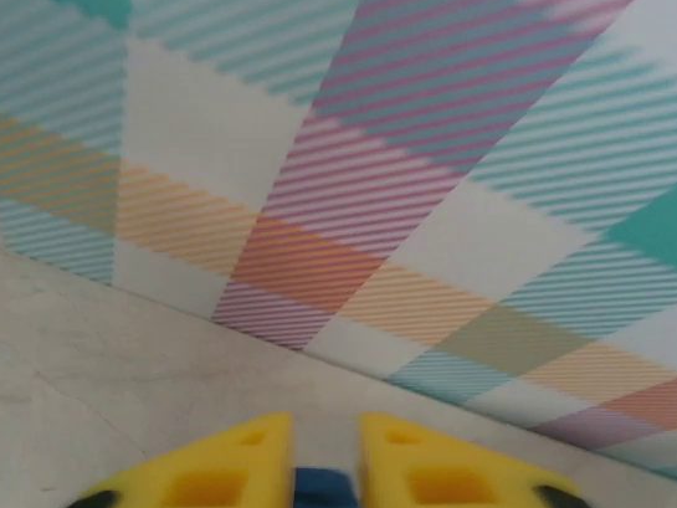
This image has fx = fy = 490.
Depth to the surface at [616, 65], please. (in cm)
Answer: 19.4 cm
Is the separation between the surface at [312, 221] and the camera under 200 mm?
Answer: no
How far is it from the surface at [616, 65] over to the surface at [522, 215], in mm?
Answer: 93 mm
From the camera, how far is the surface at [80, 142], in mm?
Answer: 273 mm
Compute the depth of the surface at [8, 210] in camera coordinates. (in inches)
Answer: 13.4 in
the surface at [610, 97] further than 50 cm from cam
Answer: no
